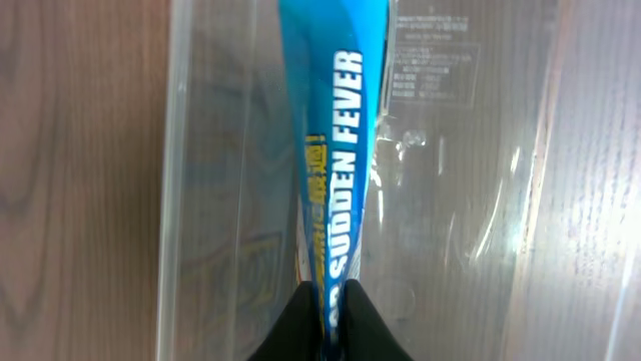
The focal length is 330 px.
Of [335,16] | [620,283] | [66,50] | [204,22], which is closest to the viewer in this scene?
[335,16]

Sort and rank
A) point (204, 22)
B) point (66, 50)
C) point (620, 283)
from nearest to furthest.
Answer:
point (620, 283) < point (204, 22) < point (66, 50)

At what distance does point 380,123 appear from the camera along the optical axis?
0.560 feet

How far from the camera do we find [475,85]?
0.520ft

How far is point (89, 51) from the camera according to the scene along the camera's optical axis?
211 mm

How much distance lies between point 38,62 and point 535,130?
12.15 inches

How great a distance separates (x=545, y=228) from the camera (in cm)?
15.6

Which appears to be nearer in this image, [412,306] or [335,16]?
[335,16]

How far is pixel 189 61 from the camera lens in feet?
0.64

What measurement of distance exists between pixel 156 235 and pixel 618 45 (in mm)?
266

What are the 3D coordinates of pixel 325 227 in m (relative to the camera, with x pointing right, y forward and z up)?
(0.001, 0.069, -0.010)

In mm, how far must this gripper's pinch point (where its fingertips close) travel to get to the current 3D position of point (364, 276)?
89

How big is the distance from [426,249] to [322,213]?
0.386 feet

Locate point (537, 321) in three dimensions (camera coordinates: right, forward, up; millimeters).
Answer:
(107, 160, -69)

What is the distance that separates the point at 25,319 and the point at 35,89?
0.552ft

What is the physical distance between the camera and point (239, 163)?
0.19 m

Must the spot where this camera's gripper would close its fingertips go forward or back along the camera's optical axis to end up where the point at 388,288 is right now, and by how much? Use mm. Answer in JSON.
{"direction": "forward", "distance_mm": 81}

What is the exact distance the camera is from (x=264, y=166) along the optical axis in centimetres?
18.9

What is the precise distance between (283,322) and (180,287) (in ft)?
0.55

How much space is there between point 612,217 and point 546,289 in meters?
0.04

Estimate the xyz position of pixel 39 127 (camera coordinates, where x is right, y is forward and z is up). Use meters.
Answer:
(-0.197, 0.224, 0.037)

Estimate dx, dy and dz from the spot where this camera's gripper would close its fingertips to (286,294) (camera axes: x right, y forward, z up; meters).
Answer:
(-0.020, 0.097, -0.033)

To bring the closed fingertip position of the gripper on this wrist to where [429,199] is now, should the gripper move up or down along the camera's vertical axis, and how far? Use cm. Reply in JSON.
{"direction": "up", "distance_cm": 2.5}

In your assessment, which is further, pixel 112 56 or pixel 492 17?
pixel 112 56

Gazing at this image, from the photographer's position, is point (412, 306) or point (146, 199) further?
point (146, 199)

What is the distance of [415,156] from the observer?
16.8 centimetres

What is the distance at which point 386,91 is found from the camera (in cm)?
16.9
